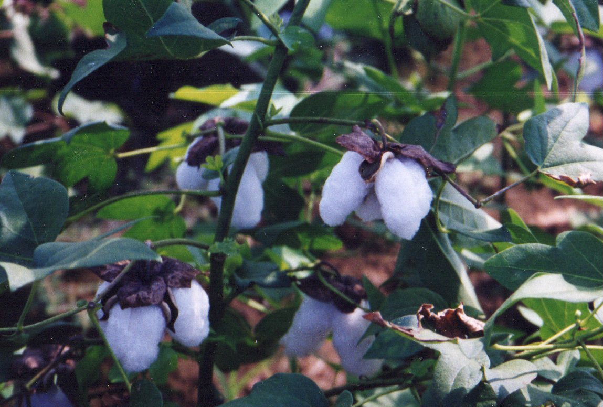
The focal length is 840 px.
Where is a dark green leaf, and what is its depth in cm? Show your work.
Position in the image: (435, 266)
Edges: (411, 241), (476, 308)
Size in the image = √((476 − 411)² + (308 − 241)²) = 93 px
Physical size ≈ 5.3 cm
Depth = focal length × physical size ÷ size in the image = 840 × 5.3 ÷ 93 = 47.9 cm
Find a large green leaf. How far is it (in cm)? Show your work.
Position in the image: (449, 134)
Edges: (402, 132), (495, 134)
Size in the image = √((495 − 402)² + (134 − 132)²) = 93 px
Physical size ≈ 5.3 cm
Depth = focal length × physical size ÷ size in the image = 840 × 5.3 ÷ 93 = 47.9 cm
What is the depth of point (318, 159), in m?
0.550
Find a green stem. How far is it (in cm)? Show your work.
Position in the image: (138, 194)
Edges: (67, 218), (219, 192)
Size in the image = √((219 − 67)² + (218 − 192)²) = 154 px
Physical size ≈ 8.7 cm
Depth = focal length × physical size ÷ size in the image = 840 × 8.7 ÷ 154 = 47.5 cm
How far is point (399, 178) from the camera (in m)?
0.405
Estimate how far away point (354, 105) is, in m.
0.518
